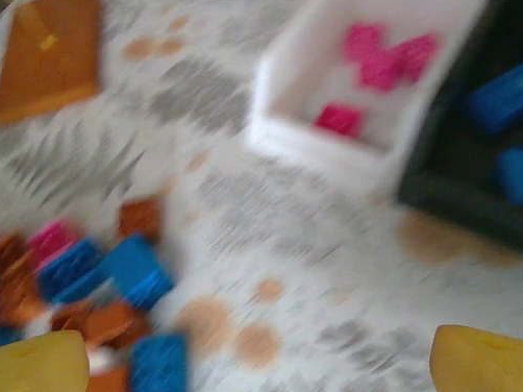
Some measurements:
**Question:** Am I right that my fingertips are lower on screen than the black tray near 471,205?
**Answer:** yes

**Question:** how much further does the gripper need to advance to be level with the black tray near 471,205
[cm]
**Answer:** 14.9

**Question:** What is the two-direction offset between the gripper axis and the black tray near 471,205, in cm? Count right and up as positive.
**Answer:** (13.1, -3.9)

